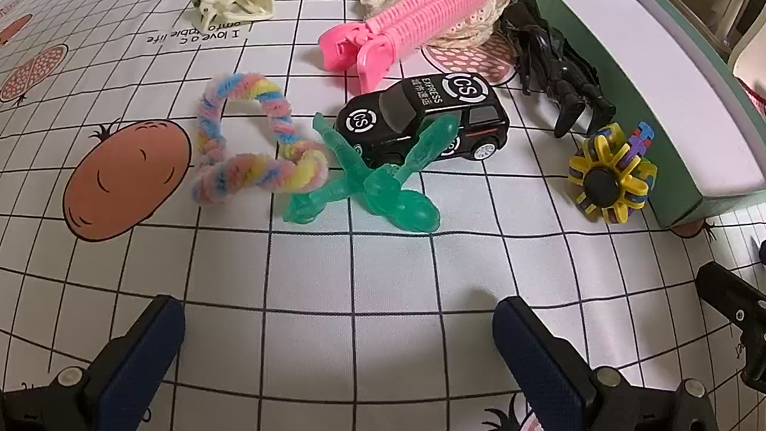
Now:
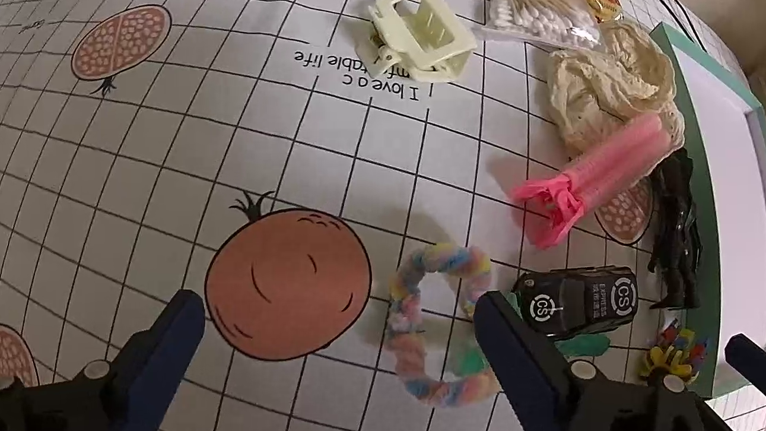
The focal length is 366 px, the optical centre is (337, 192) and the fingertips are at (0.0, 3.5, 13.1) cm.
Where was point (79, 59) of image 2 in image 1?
[4, 91]
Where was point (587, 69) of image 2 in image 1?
out of view
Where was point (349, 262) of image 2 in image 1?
[172, 145]
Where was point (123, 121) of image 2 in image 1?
[28, 114]
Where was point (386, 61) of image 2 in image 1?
[206, 15]
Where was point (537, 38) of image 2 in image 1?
out of view
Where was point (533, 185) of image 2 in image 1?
[331, 40]
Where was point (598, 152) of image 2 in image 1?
[401, 3]
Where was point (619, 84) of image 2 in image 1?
out of view
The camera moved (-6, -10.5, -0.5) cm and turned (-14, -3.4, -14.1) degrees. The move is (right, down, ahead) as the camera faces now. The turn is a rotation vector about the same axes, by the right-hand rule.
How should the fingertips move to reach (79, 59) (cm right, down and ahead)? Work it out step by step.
Same point in image 1: (4, 91)
Lens distortion: too large to triangulate
Estimated depth ≈ 18.4 cm
Right of the camera ≈ -16.9 cm
Down from the camera ≈ -8.8 cm
From the fingertips = (right, down, depth) - fingertips = (-16.9, -8.8, 18.4) - (0.0, 3.5, 13.1) = (-16.9, -12.3, 5.3) cm
Is that point where the fingertips would close? no
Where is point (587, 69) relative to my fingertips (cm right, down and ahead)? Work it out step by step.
Same point in image 1: out of view, so can't triangulate
Estimated depth ≈ 16.7 cm
Right of the camera ≈ 14.6 cm
Down from the camera ≈ -7.2 cm
From the fingertips = (right, down, depth) - fingertips = (14.6, -7.2, 16.7) - (0.0, 3.5, 13.1) = (14.6, -10.7, 3.6) cm
Is that point where the fingertips would close? no
